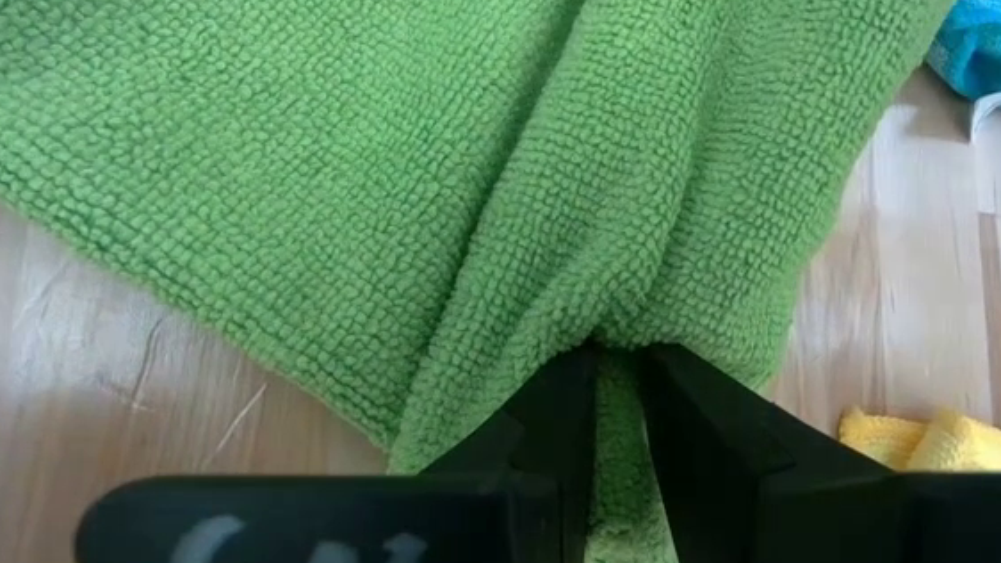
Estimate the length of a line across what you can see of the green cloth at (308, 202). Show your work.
Actual size ~ 13.8 cm
Edges: (8, 202), (836, 202)
Size in pixels = 836 - 8 = 828 px
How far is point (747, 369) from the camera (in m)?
0.10
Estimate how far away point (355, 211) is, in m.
0.11
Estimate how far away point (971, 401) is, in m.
0.14
